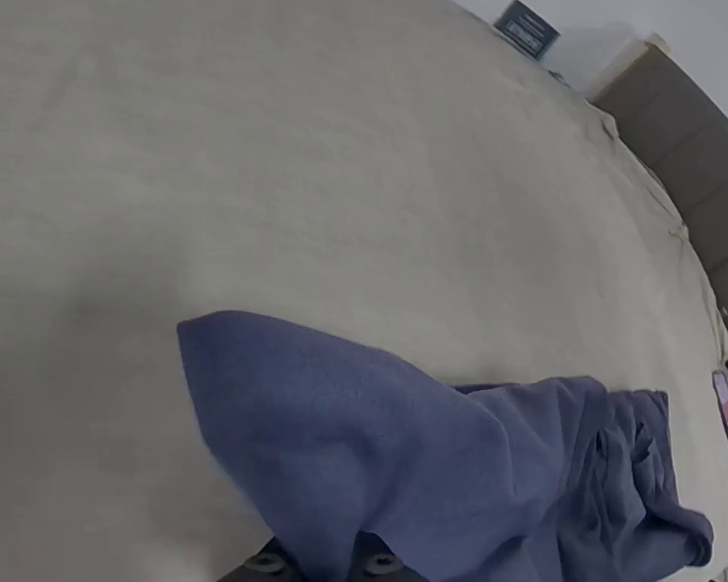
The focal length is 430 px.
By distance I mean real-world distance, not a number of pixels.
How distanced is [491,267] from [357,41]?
10.88 inches

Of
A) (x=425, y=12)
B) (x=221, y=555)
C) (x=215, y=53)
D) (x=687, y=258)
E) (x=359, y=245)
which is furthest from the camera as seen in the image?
(x=687, y=258)

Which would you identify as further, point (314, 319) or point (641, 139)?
point (641, 139)

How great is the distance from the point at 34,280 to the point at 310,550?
143 mm

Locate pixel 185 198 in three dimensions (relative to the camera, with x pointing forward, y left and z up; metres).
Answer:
(0.191, 0.085, 0.047)

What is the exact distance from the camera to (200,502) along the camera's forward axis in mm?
129

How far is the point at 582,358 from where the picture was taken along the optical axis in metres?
0.327

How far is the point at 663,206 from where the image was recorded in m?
0.804

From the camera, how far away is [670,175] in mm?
843

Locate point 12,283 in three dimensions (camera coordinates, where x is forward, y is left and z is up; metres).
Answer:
(0.128, 0.135, 0.008)

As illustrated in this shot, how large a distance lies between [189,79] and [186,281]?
0.152m

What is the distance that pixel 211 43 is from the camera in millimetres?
269

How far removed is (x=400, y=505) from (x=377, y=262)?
141 mm

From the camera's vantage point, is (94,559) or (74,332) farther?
(74,332)

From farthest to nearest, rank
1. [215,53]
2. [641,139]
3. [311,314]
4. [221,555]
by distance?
[641,139] → [215,53] → [311,314] → [221,555]

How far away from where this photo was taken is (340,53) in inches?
14.13

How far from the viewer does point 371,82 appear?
35.7 cm

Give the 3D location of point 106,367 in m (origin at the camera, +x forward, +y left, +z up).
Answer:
(0.135, 0.094, -0.026)

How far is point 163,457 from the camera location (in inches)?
5.15

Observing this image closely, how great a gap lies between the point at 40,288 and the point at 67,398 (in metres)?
0.047

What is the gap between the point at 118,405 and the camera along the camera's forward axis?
0.131 m

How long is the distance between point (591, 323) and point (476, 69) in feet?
1.358

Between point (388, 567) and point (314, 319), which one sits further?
point (314, 319)
